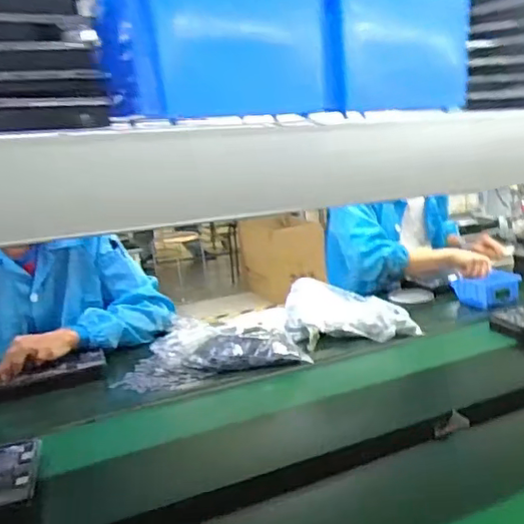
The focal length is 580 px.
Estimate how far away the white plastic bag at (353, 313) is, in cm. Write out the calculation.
Edge pixels: (287, 295), (422, 335)
True span ≈ 30.4 cm
Span in the image = √((422 - 287)² + (335 - 295)²) = 141 px
Distance from the camera = focal length · true span / span in the image = 580 · 30.4 / 141 = 125.0 cm
